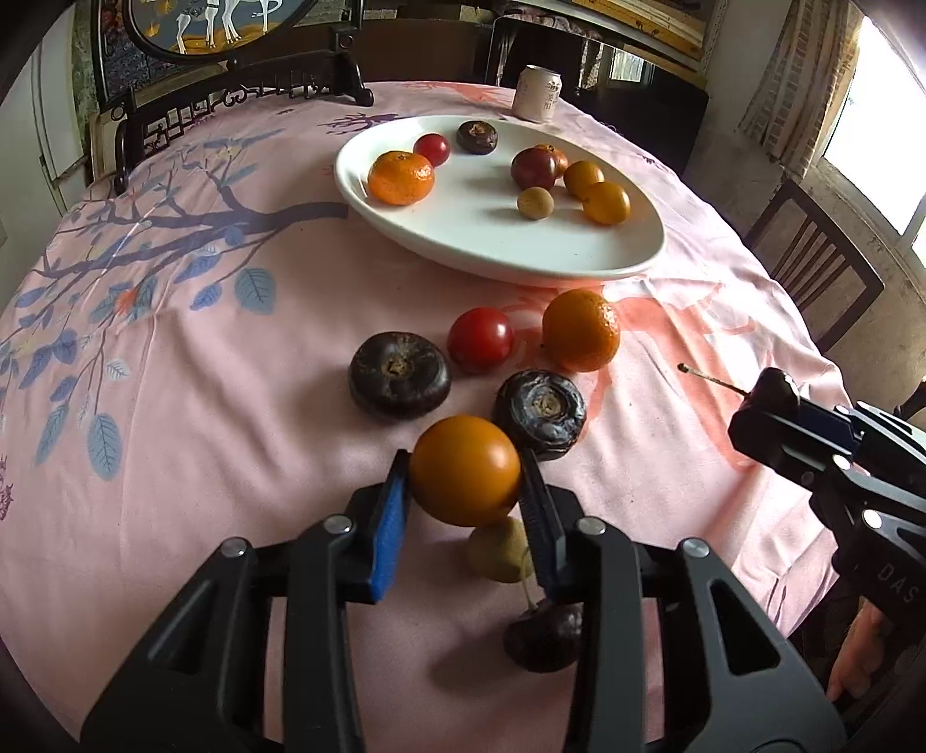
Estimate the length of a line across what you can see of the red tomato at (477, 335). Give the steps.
True size ≈ 2.7 cm
Endpoints: (466, 312), (494, 367)
Size in pixels = √((494 - 466)² + (367 - 312)²) = 62 px
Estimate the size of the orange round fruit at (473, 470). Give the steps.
True size ≈ 3.4 cm
Endpoints: (409, 470), (520, 470)
Size in pixels = 520 - 409 = 111 px
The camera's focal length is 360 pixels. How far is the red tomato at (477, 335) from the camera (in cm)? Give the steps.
Distance from the camera = focal length × true size / size in pixels = 360 × 2.7 / 62 = 15.7 cm
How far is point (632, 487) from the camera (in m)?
0.145
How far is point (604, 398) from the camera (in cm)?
17.1
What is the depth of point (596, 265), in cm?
22.1
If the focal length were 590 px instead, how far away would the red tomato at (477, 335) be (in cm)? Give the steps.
Distance from the camera = focal length × true size / size in pixels = 590 × 2.7 / 62 = 25.7 cm
